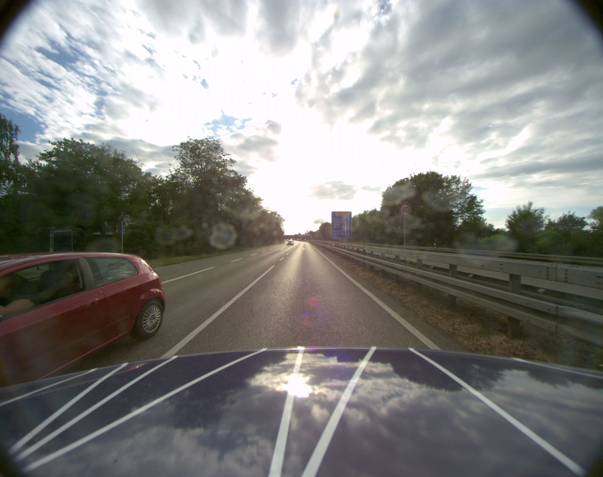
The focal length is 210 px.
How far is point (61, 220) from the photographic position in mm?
23019

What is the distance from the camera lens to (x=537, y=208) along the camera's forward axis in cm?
2831

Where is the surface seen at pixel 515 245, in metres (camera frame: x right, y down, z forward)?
(28.96, 0.63, 28.79)

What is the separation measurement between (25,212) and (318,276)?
1251 inches

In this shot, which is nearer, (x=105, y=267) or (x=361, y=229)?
(x=105, y=267)

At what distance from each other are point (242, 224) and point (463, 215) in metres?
33.7

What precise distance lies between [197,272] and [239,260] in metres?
6.38

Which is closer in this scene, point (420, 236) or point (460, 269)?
point (460, 269)

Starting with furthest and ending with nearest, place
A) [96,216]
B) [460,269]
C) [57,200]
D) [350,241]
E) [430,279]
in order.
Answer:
[350,241]
[96,216]
[57,200]
[430,279]
[460,269]

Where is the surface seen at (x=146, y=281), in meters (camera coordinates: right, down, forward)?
(-2.66, 0.70, 3.61)

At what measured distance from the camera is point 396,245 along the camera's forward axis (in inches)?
1394

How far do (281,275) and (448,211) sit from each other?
95.5ft

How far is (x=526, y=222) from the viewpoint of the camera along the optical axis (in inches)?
1094

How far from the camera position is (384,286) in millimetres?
7053

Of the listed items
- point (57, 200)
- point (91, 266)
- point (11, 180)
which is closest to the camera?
point (91, 266)

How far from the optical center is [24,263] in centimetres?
1825

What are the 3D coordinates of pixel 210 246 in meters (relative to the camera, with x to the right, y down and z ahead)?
(-12.82, 0.71, 29.43)

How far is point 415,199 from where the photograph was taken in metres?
32.0

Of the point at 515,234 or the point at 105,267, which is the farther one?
the point at 515,234

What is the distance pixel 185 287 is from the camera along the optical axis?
7.82m

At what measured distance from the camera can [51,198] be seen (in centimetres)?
2360

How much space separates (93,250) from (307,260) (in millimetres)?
29450

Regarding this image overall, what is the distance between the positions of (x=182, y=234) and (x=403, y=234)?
34039mm
